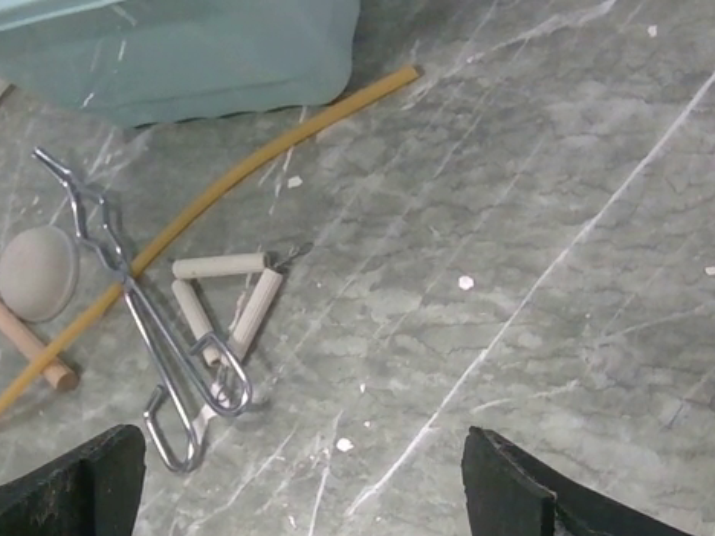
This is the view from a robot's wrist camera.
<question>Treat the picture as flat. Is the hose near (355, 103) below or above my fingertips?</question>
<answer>above</answer>
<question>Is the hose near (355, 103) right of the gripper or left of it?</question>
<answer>right</answer>
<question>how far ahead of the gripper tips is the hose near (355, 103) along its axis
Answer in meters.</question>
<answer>0.238</answer>
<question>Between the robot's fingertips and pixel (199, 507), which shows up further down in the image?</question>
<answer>pixel (199, 507)</answer>
